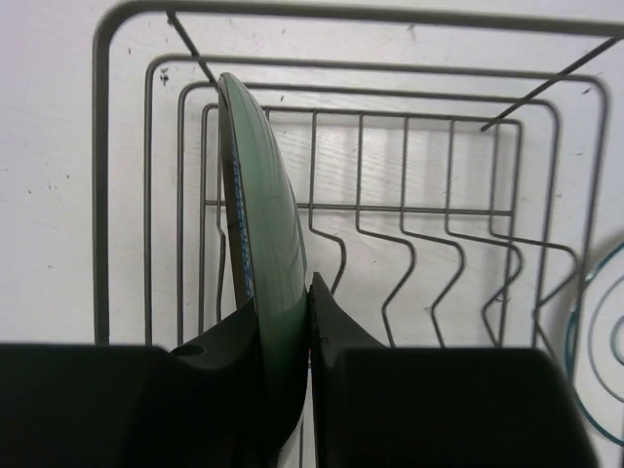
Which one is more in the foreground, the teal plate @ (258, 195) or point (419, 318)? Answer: the teal plate @ (258, 195)
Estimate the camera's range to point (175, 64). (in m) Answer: 0.261 meters
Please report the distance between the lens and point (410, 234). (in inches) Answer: 10.9 inches
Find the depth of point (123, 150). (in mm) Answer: 265 millimeters
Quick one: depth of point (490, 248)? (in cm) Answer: 28.0 centimeters
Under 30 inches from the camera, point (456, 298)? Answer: yes
